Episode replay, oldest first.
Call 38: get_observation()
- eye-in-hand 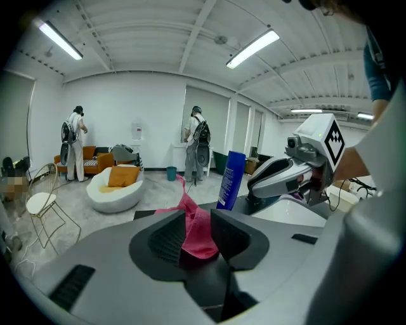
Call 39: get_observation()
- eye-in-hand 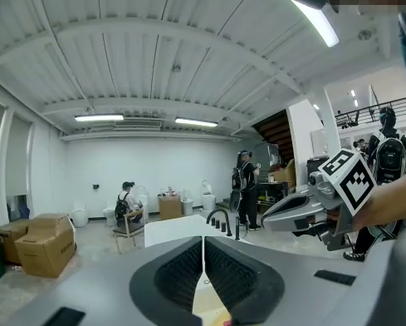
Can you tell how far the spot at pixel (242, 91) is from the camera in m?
Along the camera's viewing axis, the spot at pixel (242, 91) is 2.42 meters out.
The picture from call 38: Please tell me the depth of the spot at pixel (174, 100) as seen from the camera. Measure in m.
The range from the camera to the spot at pixel (174, 100) is 2.14 meters.
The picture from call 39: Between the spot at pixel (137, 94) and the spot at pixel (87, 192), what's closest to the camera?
Comparing the spot at pixel (137, 94) and the spot at pixel (87, 192), the smaller distance from the camera belongs to the spot at pixel (137, 94).
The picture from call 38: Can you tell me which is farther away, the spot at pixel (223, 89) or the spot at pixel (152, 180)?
Of the two, the spot at pixel (223, 89) and the spot at pixel (152, 180), the farther is the spot at pixel (223, 89).
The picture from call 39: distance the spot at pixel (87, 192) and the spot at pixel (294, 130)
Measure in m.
Between the spot at pixel (87, 192) and the spot at pixel (294, 130), the distance is 5.66 meters.
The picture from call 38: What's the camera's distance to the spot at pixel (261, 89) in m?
The photo places the spot at pixel (261, 89) at a depth of 2.18 meters.
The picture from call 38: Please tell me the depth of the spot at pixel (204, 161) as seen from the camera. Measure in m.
Judging by eye, the spot at pixel (204, 161) is 1.96 meters from the camera.
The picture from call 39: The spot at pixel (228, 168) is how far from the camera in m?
Along the camera's viewing axis, the spot at pixel (228, 168) is 4.74 meters out.
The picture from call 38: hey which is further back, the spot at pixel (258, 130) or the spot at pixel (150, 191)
As for the spot at pixel (258, 130) and the spot at pixel (150, 191), the farther away is the spot at pixel (258, 130).
